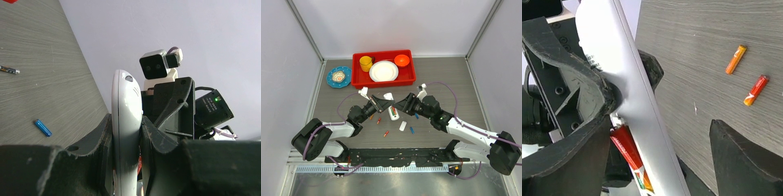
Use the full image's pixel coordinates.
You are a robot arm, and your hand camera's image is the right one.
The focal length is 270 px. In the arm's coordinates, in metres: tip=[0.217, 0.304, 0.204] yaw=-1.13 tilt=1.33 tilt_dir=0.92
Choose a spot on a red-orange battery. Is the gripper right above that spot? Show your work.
Red-orange battery: pixel (630, 155)
Spot straight below the gripper: (660, 123)
Offset right in the picture ≈ -0.011 m
Offset up in the picture ≈ -0.019 m
Picture right, in the arm's axes = (cos(yaw), sin(yaw)) = (cos(-1.13), sin(-1.13)) = (0.427, -0.904)
Picture up, in the arm's axes = (-sin(yaw), cos(yaw)) = (0.904, 0.427)
Move = offset right × picture right + offset up × picture up = -0.011 × (0.427, -0.904) + (-0.019) × (0.904, 0.427) = (-0.022, 0.002) m
New position = tip + move = (0.217, 0.304) + (-0.022, 0.002) = (0.195, 0.306) m
Length of the move = √((-0.022)² + 0.002²) = 0.022 m
Lined up (within 0.02 m)? 0.022 ≥ 0.02, so no
